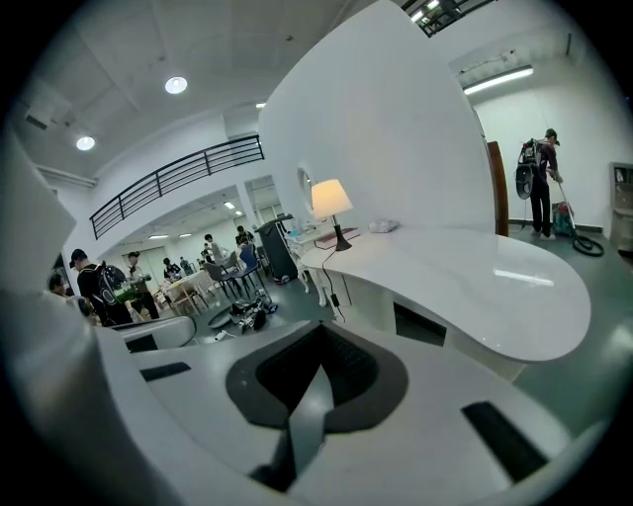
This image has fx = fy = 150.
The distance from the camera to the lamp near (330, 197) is 701 millimeters.
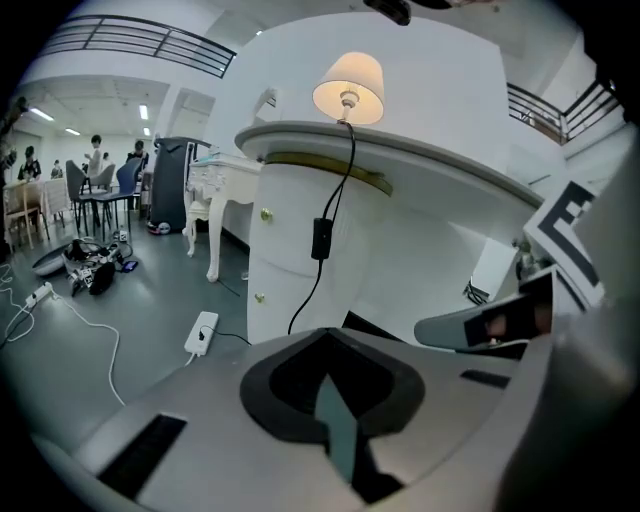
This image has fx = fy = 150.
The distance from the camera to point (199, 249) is 1188 millimeters.
